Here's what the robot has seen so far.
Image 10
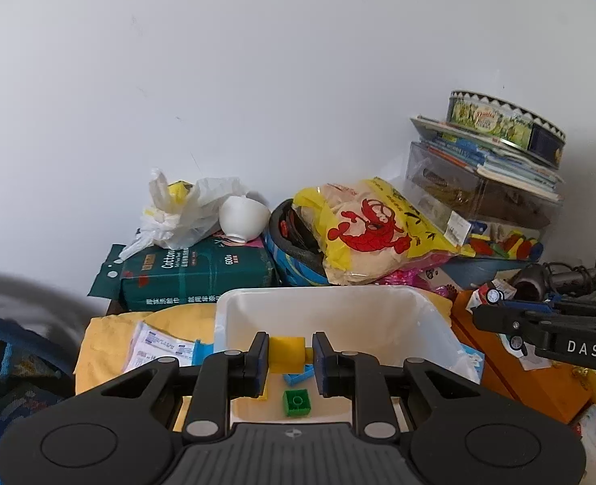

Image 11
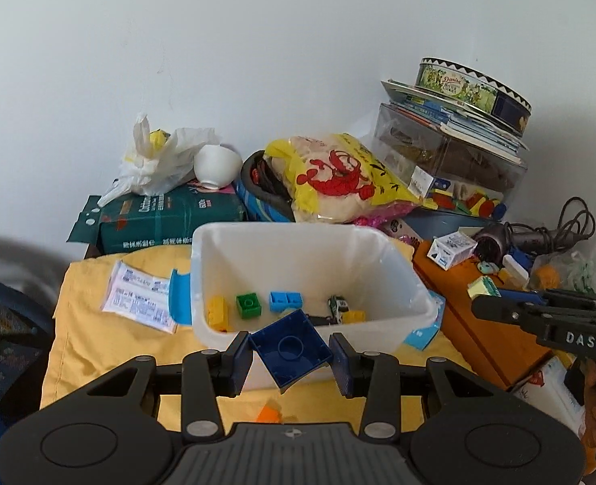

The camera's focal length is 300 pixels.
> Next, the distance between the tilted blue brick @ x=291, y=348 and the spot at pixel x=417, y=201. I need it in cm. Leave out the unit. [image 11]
46.6
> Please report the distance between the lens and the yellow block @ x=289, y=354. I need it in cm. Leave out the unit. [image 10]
12.8
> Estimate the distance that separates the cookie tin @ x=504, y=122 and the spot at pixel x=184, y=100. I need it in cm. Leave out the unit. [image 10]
55.8
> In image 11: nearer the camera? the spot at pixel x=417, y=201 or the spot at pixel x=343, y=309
spot at pixel x=343, y=309
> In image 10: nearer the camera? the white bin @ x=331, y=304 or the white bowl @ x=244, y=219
white bin
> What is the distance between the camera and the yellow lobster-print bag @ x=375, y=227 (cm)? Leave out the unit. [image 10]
44.8
